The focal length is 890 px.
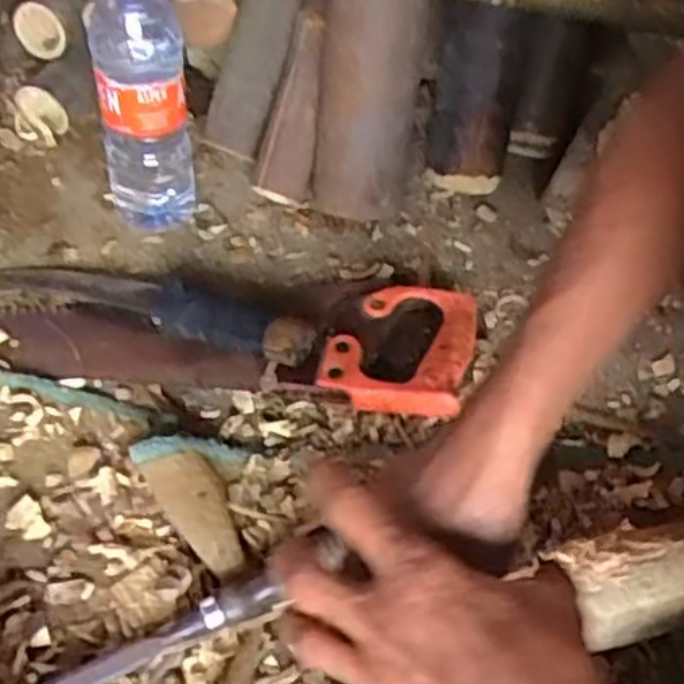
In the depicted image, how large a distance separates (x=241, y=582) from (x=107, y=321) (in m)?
0.253

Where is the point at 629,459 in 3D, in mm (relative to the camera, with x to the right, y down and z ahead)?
(208, 85, 637)

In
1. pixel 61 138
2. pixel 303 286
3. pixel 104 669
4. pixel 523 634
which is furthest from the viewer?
pixel 61 138

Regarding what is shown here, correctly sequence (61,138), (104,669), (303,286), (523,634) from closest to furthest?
1. (523,634)
2. (104,669)
3. (303,286)
4. (61,138)

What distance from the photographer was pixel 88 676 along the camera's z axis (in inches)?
20.92

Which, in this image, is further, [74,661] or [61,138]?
[61,138]

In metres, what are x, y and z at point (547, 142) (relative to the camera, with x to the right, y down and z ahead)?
(0.188, -0.183, 0.804)

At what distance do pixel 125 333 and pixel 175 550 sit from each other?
0.608 feet

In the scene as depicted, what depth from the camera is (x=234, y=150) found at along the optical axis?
0.816 m

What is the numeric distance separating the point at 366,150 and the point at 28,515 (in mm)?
369

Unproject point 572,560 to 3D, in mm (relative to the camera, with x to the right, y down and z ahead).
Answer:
(136, 129, 521)

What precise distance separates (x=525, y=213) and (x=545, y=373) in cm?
41.2

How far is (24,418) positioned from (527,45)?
1.593 feet

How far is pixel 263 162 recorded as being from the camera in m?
0.788

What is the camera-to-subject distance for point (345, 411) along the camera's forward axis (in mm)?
658

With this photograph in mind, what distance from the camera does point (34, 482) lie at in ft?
2.050

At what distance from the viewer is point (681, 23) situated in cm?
59.7

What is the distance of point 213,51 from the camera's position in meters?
0.871

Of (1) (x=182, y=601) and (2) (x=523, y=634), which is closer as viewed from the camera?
(2) (x=523, y=634)

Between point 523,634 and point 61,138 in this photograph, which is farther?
point 61,138

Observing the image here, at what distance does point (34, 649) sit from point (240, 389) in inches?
8.67

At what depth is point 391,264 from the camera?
0.754m

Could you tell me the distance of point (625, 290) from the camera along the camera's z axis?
42.2 centimetres
